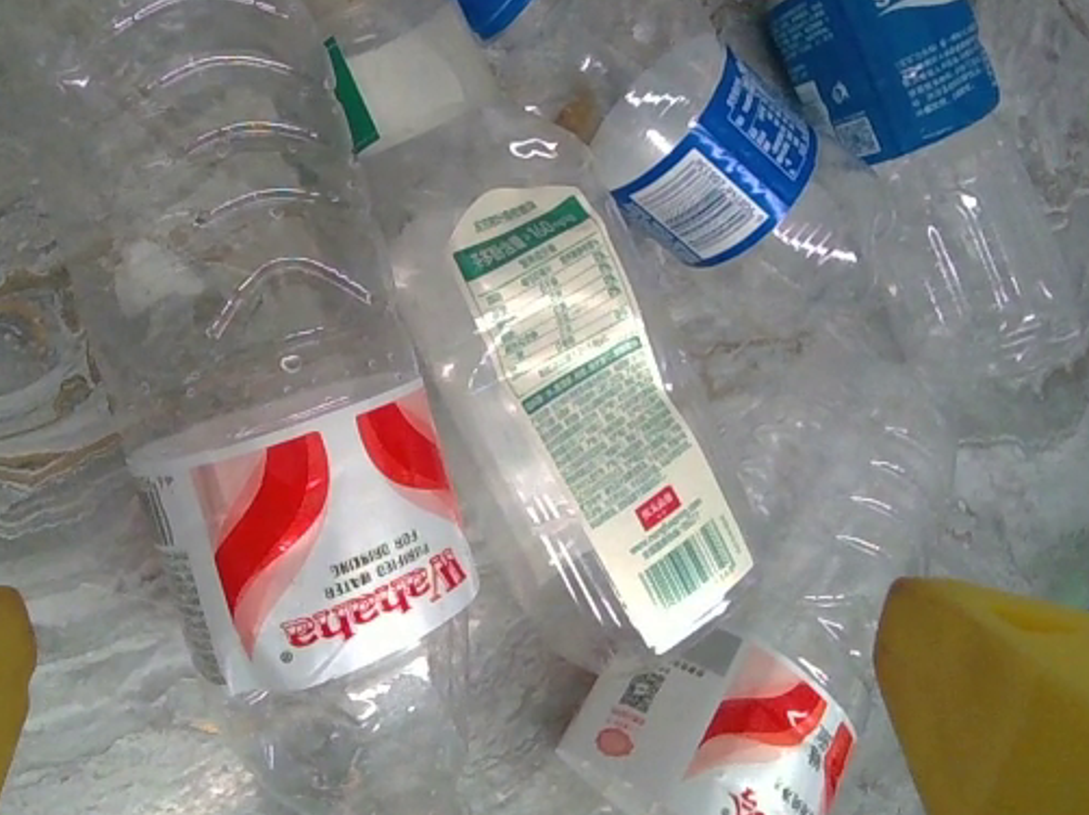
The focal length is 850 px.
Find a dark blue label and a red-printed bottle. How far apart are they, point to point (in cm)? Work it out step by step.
Dark blue label: pixel (883, 50), depth ≈ 29.2 cm
Red-printed bottle: pixel (250, 347), depth ≈ 16.1 cm
Gap in the image plane ≈ 21.3 cm
Depth gap = 29.2 - 16.1 = 13.1 cm
Straight-line distance = √(gap in the image plane² + depth gap²) = √(21.3² + 13.1²) = 25.0 cm
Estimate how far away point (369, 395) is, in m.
0.169
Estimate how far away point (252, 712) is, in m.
0.164
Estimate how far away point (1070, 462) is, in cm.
41.9
